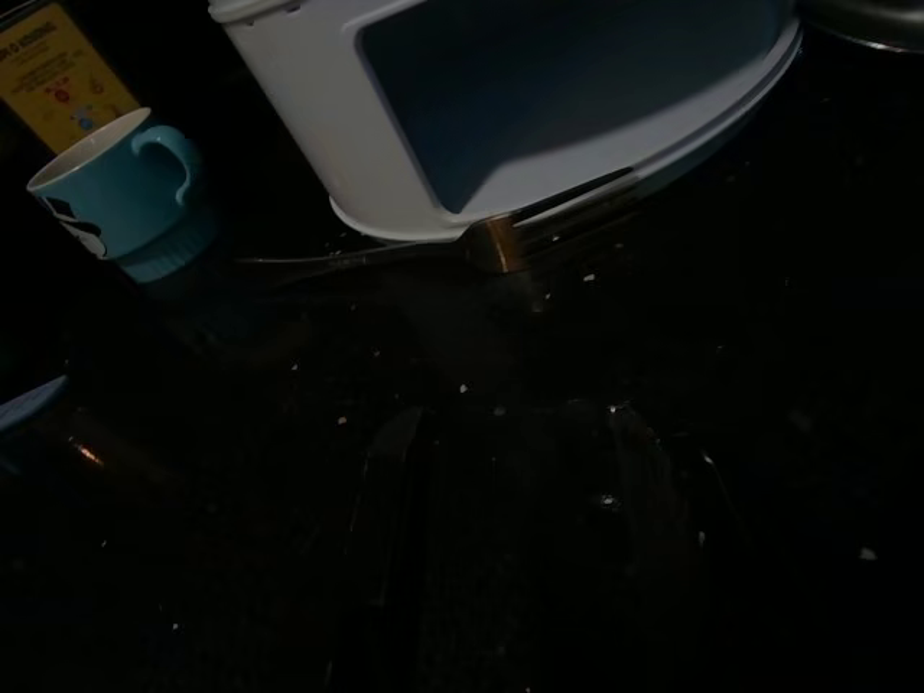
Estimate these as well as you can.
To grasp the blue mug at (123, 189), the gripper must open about 4 inches.
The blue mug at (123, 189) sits 13 inches from the camera.
